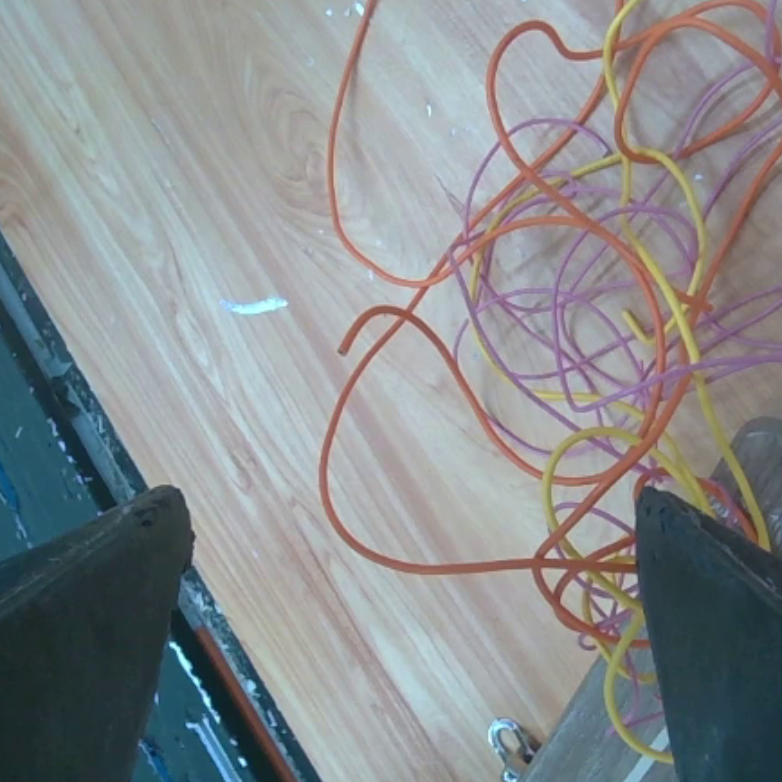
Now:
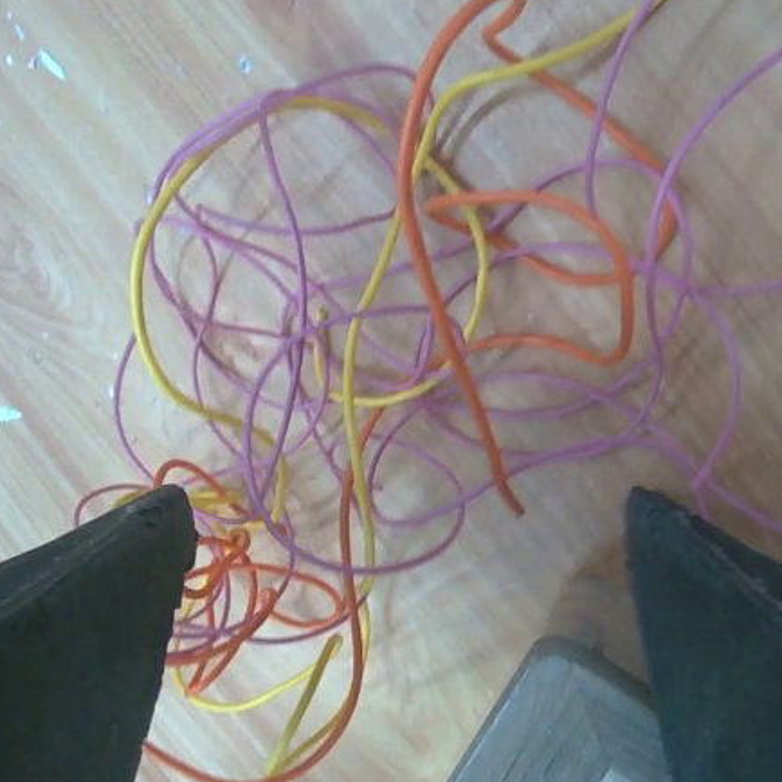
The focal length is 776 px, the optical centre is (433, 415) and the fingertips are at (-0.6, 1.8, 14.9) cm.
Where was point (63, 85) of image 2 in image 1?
[370, 26]
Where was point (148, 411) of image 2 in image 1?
[400, 289]
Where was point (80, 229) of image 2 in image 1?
[366, 140]
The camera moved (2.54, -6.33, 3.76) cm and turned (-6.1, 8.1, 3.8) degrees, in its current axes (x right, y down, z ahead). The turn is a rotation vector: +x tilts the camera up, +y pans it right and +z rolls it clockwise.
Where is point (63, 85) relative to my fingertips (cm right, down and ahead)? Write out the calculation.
Same point in image 1: (370, 26)
Lens distortion: small
Corrected for the turn = (370, 26) rotated by (6.1, -8.1, -3.8) degrees = (219, -86)
Shift in y = -86 − 85 = -171 px
Pixels from centre = -86 − 415 = -501 px
Depth = (focal length × move down − pixels from centre × move ahead) / shift = (776 × (-6.33) − (-501) × 3.76) / (-171) = (-4912.08 − (-1883.76)) / (-171) = -3028.32 / (-171) = 17.7 cm
Right of the camera = (x − centre x) × depth / focal length = (63 − 433) × 17.7 / 776 = -8.4 cm
Down from the camera = (y − centre y) × depth / focal length = (85 − 415) × 17.7 / 776 = -7.5 cm
Offset = (right, down, depth) − fingertips = (-8.4, -7.5, 17.7) − (-0.6, 1.8, 14.9) = (-7.8, -9.3, 2.8) cm
Would the fingertips close on that exact spot? no
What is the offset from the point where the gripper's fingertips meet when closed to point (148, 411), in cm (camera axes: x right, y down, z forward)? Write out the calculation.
Same point in image 1: (400, 289)
Lens distortion: small
Corrected for the turn = (400, 289) rotated by (6.1, -8.1, -3.8) degrees = (275, 206)
Shift in y = 206 − 411 = -205 px
Pixels from centre = 206 − 415 = -209 px
Depth = (focal length × move down − pixels from centre × move ahead) / shift = (776 × (-6.33) − (-209) × 3.76) / (-205) = (-4912.08 − (-785.84)) / (-205) = -4126.24 / (-205) = 20.1 cm
Right of the camera = (x − centre x) × depth / focal length = (148 − 433) × 20.1 / 776 = -7.4 cm
Down from the camera = (y − centre y) × depth / focal length = (411 − 415) × 20.1 / 776 = -0.1 cm
Offset = (right, down, depth) − fingertips = (-7.4, -0.1, 20.1) − (-0.6, 1.8, 14.9) = (-6.8, -1.9, 5.2) cm
Would the fingertips close on that exact spot? no
